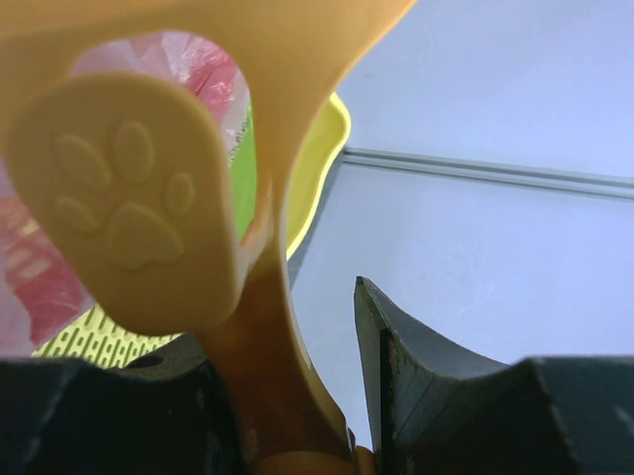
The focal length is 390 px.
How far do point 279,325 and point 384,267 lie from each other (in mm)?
653

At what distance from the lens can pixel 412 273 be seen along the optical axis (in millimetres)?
695

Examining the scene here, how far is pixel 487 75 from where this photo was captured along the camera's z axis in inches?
21.42

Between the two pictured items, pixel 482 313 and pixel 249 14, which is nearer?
pixel 249 14

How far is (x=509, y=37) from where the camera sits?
480 mm

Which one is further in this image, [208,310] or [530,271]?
[530,271]

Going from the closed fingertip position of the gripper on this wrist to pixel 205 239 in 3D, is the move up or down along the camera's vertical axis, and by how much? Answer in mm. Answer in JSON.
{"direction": "up", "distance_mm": 18}

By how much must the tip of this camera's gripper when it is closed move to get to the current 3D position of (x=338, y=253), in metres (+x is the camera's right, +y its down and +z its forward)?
(0.047, 0.012, 0.605)

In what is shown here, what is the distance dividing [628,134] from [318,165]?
1.536ft

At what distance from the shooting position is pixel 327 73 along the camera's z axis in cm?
6.8

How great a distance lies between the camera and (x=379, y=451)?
93mm

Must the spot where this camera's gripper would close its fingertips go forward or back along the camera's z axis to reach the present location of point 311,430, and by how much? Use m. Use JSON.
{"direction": "back", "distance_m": 0.063}

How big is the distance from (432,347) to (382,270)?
0.64 metres

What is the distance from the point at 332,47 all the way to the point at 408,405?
63 millimetres

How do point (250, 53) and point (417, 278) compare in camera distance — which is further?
point (417, 278)

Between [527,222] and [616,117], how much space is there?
202 millimetres

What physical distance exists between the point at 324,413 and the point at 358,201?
71.9cm

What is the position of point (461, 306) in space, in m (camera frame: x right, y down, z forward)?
(0.244, 0.114, 0.645)

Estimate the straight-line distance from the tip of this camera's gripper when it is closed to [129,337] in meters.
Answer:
0.21

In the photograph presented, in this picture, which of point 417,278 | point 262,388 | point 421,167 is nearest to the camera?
point 262,388

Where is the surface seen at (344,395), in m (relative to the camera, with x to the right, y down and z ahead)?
(0.048, 0.262, 0.643)

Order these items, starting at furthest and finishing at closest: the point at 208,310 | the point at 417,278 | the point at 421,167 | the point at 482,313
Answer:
the point at 421,167 → the point at 417,278 → the point at 482,313 → the point at 208,310

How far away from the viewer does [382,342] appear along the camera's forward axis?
8.9 centimetres

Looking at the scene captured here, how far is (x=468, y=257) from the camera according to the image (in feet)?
2.21

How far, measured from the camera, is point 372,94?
66.0cm

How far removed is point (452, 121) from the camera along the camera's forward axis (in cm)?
65.2

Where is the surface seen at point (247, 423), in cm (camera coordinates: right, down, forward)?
(-1.5, 4.0, 8.4)
